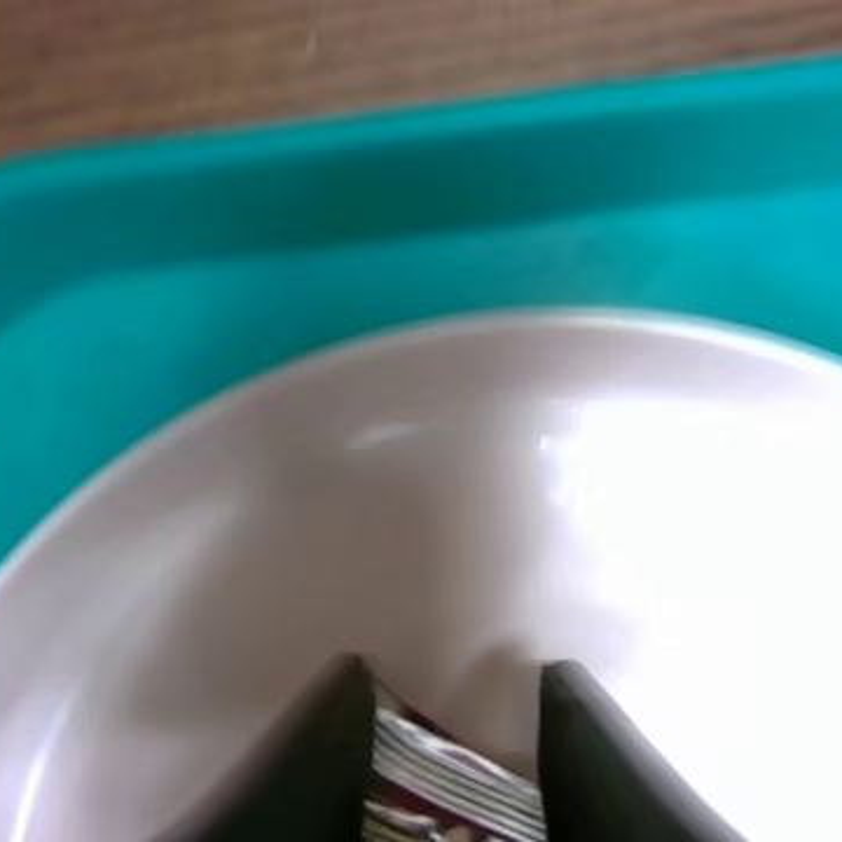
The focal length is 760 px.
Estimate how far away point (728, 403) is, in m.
0.101
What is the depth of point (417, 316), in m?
0.118
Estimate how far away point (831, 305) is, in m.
0.119
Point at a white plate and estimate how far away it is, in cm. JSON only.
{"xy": [639, 494], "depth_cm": 10.7}
